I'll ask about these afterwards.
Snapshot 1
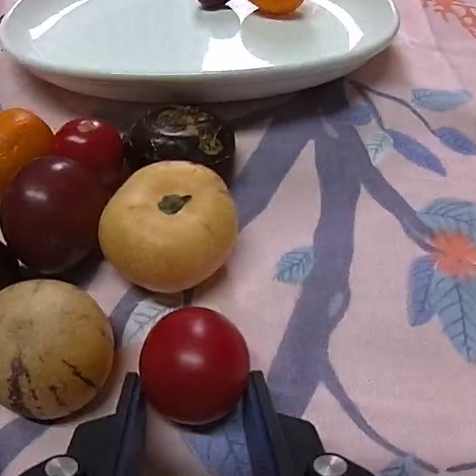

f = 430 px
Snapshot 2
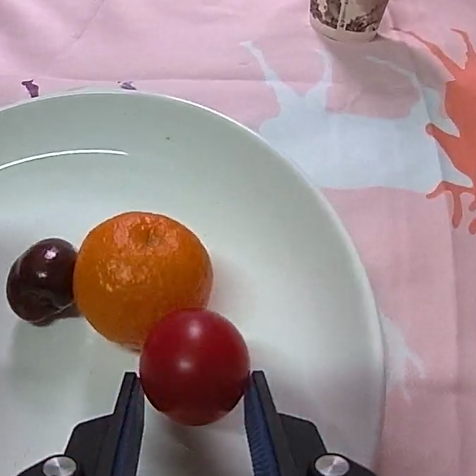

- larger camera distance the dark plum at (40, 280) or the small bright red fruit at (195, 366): dark plum
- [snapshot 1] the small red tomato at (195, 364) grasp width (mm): 29
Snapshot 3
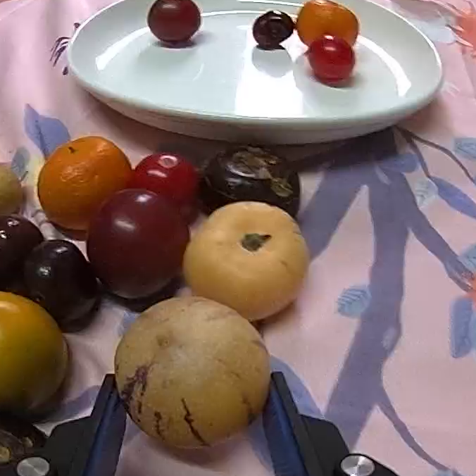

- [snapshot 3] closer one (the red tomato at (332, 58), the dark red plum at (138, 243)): dark red plum
